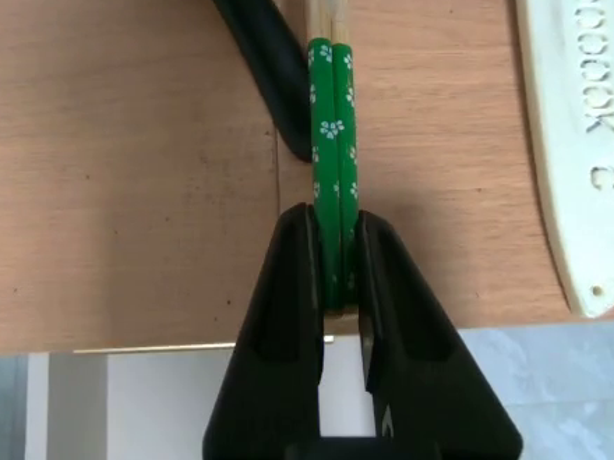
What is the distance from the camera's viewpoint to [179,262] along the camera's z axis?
0.515 ft

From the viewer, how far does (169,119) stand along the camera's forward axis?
16.5 cm

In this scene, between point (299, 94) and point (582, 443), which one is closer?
point (299, 94)

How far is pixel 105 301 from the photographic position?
0.504ft

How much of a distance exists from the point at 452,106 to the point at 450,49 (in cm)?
2.3

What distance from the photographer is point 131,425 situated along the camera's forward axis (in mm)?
514

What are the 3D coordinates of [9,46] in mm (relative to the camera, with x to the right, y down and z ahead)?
(-108, -66, 163)

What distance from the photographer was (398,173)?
16.5cm

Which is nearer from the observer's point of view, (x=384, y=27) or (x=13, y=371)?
(x=384, y=27)

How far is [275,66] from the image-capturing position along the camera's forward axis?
15.7 cm

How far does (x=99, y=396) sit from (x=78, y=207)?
414 mm

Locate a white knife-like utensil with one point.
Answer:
(595, 138)

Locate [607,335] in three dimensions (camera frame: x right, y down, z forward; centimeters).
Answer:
(62.0, 21.8, 94.7)

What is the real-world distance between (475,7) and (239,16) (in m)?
0.091

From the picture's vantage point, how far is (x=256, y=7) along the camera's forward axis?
6.28 inches

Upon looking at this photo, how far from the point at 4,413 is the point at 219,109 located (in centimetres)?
101.7

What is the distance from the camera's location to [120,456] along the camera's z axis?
508mm
